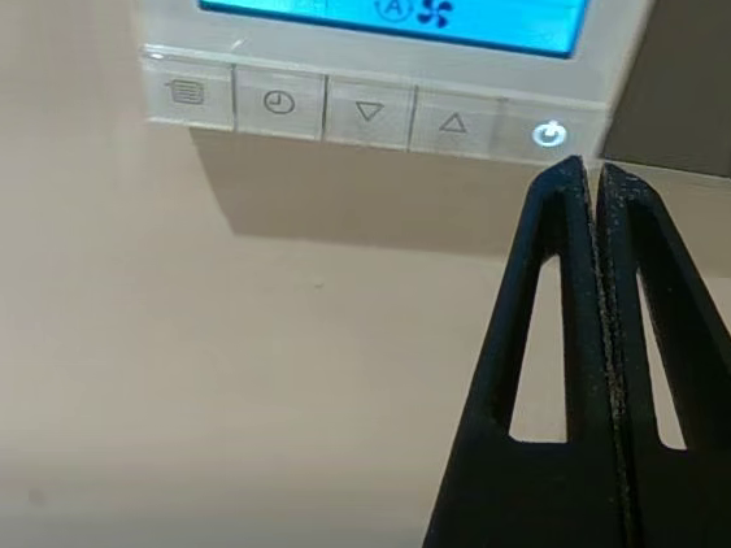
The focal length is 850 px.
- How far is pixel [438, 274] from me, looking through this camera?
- ~21.3 cm
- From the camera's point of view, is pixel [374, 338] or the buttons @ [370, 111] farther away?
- pixel [374, 338]
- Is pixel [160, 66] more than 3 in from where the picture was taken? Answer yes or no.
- yes
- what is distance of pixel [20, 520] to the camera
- ~30.9 cm
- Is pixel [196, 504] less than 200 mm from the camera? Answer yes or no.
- no
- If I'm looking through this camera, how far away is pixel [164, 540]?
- ~31.6 cm
